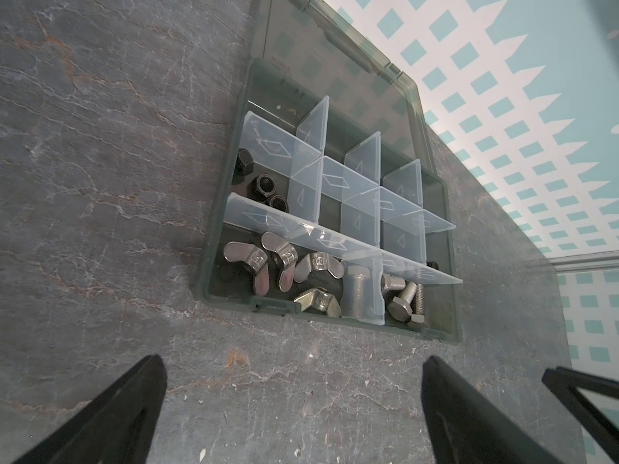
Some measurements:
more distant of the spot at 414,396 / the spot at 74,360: the spot at 414,396
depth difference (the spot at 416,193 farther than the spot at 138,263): 13.9 cm
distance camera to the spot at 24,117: 15.5 cm
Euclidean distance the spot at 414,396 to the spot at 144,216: 33.9 cm
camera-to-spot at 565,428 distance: 55.2 cm
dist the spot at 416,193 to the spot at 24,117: 35.4 cm
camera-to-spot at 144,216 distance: 18.6 cm
